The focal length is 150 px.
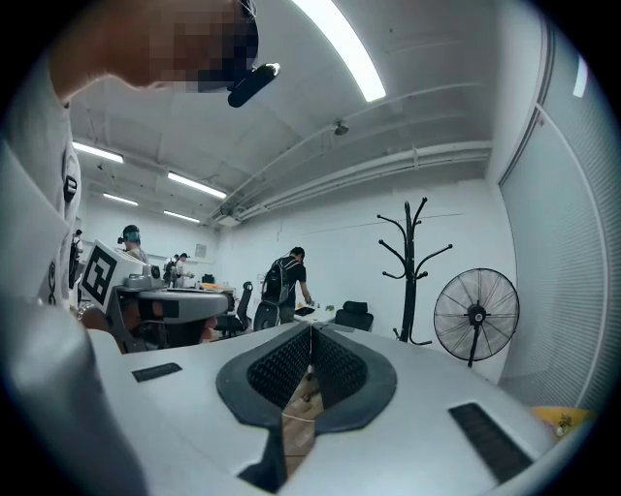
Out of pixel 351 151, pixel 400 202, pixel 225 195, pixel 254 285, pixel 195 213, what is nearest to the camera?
pixel 400 202

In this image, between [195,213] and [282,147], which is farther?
[195,213]

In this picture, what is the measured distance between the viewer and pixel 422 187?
5.511ft

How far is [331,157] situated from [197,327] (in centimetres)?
291.4

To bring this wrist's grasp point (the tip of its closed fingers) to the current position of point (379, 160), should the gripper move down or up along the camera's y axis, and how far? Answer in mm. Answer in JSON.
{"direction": "up", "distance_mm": 1167}

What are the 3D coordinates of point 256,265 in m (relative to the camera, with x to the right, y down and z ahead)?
(-1.452, 0.419, 3.744)

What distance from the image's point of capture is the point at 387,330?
1.634 m

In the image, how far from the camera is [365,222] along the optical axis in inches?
85.17

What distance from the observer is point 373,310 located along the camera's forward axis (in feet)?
5.987

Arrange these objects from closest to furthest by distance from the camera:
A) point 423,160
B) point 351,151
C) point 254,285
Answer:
1. point 423,160
2. point 351,151
3. point 254,285

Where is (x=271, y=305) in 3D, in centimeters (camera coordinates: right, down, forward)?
(-45.4, 63.1, 157.1)

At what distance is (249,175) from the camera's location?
3.169 metres

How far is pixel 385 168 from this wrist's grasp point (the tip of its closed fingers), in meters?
2.126

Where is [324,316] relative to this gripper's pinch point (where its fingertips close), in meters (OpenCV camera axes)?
(0.208, 0.941, 1.972)

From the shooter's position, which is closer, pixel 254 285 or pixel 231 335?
pixel 231 335

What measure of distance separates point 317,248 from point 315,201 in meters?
0.995

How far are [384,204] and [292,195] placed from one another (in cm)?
160.3

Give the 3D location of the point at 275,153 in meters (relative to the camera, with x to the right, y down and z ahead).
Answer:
(-0.724, -1.948, 2.576)

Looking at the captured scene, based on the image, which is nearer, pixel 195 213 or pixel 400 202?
pixel 400 202

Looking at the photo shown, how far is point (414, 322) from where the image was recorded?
1459mm

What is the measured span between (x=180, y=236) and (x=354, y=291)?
626.8 cm

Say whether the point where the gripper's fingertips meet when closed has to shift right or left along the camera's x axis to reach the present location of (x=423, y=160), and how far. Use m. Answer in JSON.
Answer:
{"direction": "right", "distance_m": 1.351}

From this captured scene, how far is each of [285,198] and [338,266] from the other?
5.369 ft

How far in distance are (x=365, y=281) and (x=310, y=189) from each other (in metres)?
1.714

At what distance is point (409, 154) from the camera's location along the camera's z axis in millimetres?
1317

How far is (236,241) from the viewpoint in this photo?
4.906m

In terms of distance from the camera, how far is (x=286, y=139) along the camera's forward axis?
2254 mm
